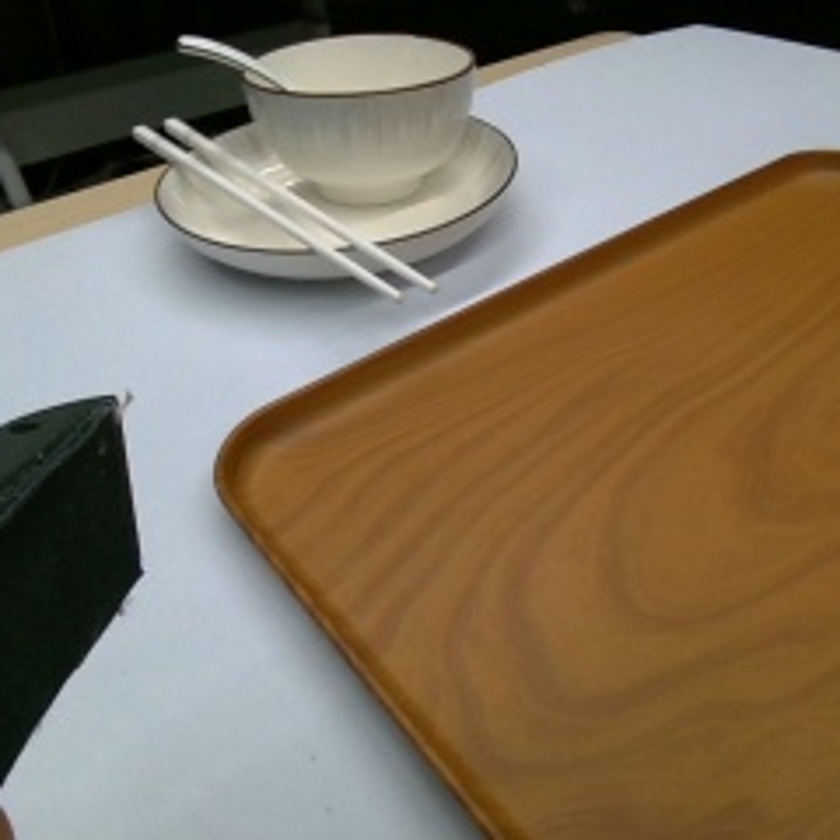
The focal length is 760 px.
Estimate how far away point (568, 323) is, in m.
0.317
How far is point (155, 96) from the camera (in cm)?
147.3
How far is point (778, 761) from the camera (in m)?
0.179
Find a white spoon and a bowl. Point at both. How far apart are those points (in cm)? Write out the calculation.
White spoon: pixel (201, 47), depth ≈ 36.7 cm
Bowl: pixel (365, 124), depth ≈ 34.4 cm
Difference across the image ≈ 9.5 cm
Depth difference = 36.7 - 34.4 = 2.3 cm
Straight-line distance = √(difference across the image² + depth difference²) = √(9.5² + 2.3²) = 9.8 cm
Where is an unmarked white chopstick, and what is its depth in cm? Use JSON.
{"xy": [218, 180], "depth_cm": 36.3}
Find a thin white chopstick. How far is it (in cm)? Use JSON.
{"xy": [187, 134], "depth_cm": 42.0}
